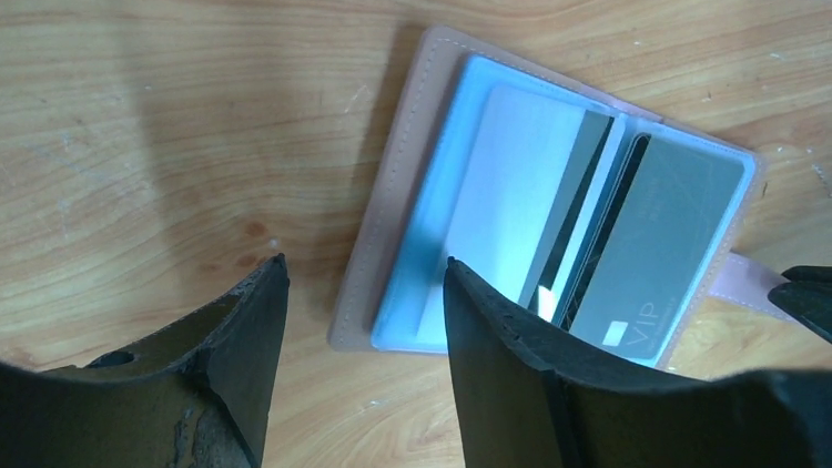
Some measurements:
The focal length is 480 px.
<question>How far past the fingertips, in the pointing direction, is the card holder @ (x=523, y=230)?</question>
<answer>1.8 centimeters</answer>
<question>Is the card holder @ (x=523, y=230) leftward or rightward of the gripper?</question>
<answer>right</answer>
